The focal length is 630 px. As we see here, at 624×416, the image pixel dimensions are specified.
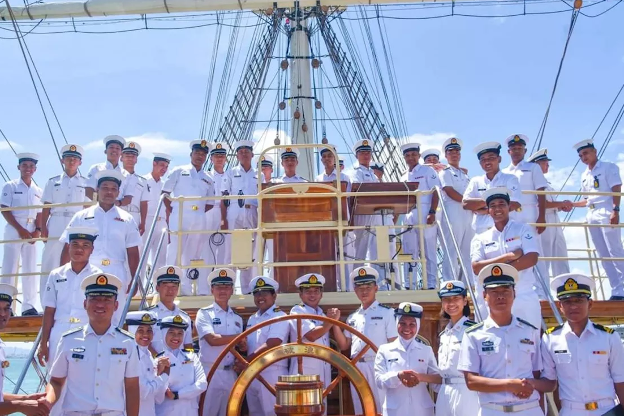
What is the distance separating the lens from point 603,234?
23.3 feet

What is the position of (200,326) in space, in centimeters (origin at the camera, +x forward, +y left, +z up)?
(533, 95, -100)

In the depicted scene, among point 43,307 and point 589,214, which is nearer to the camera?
point 43,307

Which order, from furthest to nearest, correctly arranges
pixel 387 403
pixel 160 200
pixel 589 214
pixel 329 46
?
1. pixel 329 46
2. pixel 589 214
3. pixel 160 200
4. pixel 387 403

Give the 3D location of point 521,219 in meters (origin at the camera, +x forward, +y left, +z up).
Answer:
(6.43, -2.14, -0.11)

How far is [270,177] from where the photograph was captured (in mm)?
8339

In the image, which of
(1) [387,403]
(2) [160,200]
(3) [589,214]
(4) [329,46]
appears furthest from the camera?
(4) [329,46]

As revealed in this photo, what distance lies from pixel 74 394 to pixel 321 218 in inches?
122

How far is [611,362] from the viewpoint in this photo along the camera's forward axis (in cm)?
373

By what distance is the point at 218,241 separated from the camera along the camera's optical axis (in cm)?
720

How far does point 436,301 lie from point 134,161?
4063 millimetres

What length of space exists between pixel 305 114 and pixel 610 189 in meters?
8.22

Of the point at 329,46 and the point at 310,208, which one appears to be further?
the point at 329,46

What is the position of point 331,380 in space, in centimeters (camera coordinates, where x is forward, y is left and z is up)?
(546, -17, -149)

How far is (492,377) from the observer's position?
3716 millimetres

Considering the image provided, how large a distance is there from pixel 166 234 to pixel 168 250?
1.99 feet

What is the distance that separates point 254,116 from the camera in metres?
17.9

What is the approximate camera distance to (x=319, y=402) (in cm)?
395

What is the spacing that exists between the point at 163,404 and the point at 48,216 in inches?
137

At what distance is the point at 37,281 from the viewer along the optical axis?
7.29 m

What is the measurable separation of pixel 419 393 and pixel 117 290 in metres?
2.32

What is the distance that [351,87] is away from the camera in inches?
688

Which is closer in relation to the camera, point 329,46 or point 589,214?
point 589,214
